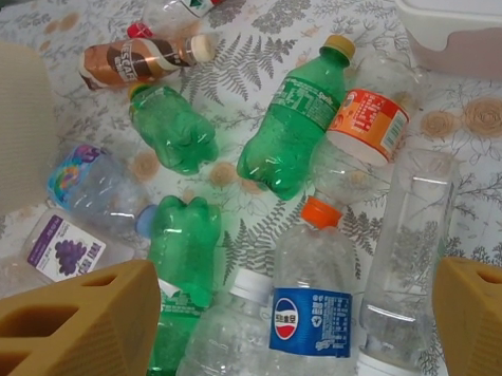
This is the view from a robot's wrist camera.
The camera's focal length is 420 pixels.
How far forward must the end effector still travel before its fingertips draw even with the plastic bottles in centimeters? Around 25.4 cm forward.
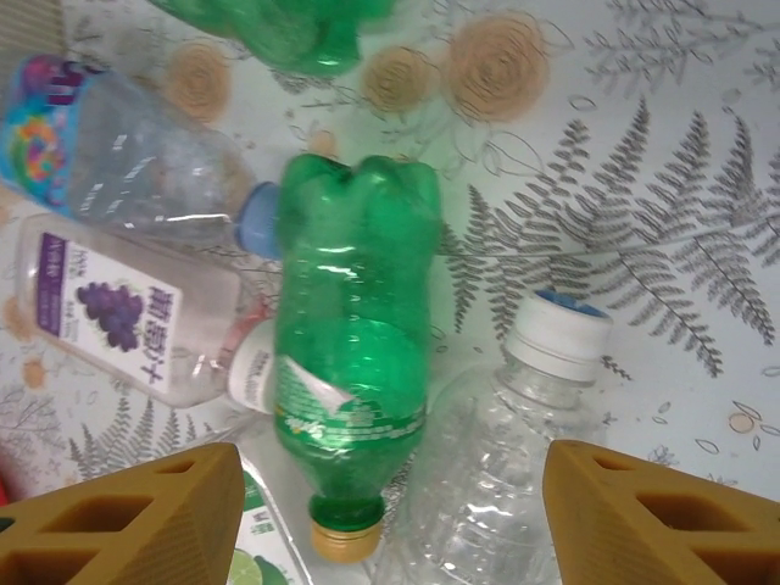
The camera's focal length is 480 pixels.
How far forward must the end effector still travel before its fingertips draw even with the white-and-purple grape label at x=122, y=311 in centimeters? Around 12.7 cm forward.
